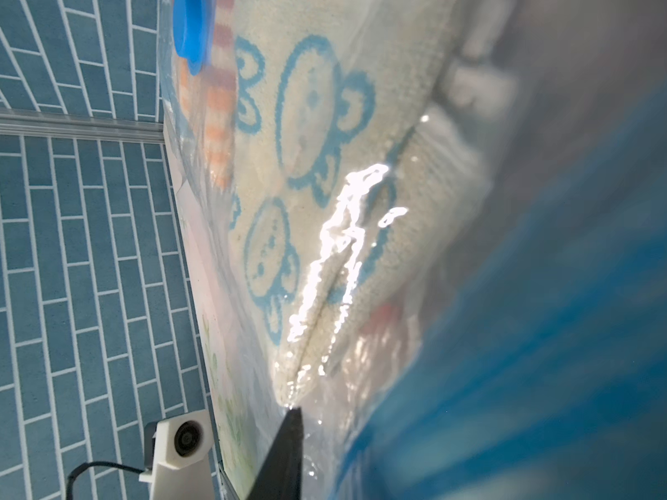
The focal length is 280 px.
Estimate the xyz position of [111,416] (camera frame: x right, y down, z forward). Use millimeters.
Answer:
(-432, 302, 517)

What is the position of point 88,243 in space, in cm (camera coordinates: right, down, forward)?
(-51.1, -1.2, 56.4)

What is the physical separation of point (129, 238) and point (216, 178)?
0.507 m

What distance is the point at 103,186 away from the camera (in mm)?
603

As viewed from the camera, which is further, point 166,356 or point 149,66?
point 166,356

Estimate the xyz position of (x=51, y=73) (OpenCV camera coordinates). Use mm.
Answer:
(-496, -289, 482)

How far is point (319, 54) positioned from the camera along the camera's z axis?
11.0 centimetres

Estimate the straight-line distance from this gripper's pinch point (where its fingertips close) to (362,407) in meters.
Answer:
0.053

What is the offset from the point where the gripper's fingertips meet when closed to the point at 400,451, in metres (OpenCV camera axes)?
(0.032, 0.027, 0.027)

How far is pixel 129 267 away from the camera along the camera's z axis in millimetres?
594

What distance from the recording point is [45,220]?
536 millimetres

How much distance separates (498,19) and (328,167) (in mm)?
65

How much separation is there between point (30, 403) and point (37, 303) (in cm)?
16.4

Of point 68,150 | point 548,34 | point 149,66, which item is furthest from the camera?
point 68,150

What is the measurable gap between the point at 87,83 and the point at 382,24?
68.6 centimetres

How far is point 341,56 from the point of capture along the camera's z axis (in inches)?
4.03

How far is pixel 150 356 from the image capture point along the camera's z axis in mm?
577

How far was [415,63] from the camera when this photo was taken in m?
0.081

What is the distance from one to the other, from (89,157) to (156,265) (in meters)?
0.262

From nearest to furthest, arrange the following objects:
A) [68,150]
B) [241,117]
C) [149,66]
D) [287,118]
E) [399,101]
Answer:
[399,101] < [287,118] < [241,117] < [149,66] < [68,150]

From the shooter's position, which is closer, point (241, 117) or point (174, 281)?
point (241, 117)

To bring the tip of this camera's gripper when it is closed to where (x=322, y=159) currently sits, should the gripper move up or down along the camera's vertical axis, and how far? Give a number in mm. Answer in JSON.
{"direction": "up", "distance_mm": 89}

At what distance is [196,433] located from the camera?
19.7 centimetres

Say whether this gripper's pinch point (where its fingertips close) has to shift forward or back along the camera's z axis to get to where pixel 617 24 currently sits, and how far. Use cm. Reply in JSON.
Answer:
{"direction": "back", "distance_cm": 3.8}

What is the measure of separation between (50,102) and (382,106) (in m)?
0.757

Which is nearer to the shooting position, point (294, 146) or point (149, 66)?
point (294, 146)

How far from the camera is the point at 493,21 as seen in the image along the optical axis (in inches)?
2.64
